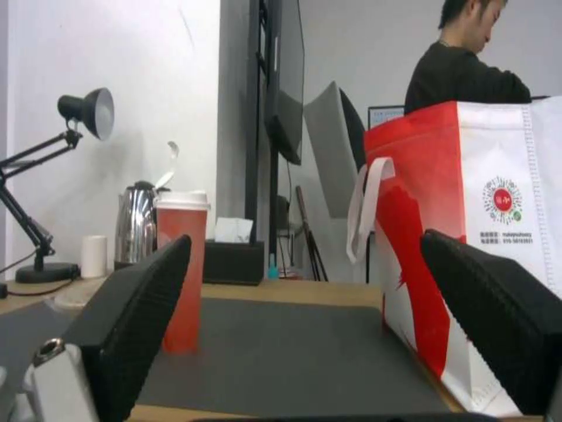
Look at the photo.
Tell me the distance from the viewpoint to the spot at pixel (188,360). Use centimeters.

42.6 cm

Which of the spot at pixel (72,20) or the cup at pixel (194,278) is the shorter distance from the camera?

the cup at pixel (194,278)

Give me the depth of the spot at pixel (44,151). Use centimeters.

108.5 cm

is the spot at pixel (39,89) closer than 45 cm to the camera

no

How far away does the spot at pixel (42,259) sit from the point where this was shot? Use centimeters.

87.0 cm

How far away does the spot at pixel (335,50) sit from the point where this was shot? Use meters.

3.178 m

